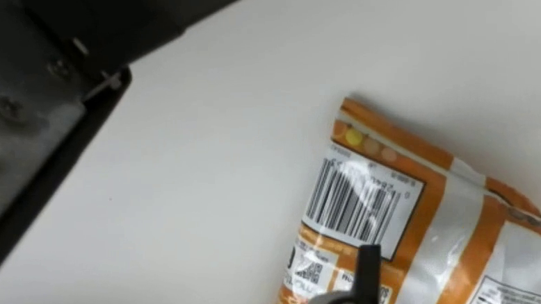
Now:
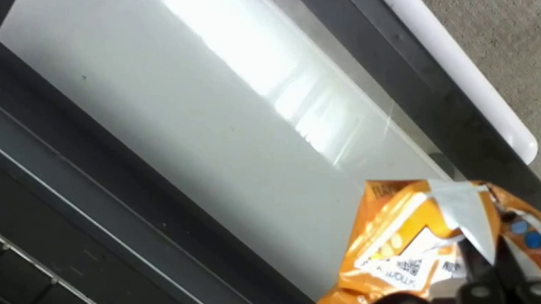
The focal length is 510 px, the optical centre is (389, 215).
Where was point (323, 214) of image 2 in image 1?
out of view
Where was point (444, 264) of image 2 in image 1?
moved
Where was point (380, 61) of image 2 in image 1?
out of view
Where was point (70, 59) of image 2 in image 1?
out of view
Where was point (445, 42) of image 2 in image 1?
out of view
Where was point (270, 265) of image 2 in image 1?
out of view
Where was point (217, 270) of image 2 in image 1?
out of view
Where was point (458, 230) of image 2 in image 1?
moved
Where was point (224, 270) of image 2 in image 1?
out of view
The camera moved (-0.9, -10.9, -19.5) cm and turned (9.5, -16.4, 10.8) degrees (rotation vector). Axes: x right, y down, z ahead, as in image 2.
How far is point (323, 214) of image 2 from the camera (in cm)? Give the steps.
Match in image 1: out of view, so can't triangulate
Depth: about 27.6 cm
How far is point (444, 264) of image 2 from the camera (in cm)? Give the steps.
Match in image 1: it moved, so can't triangulate
Depth: about 15.6 cm
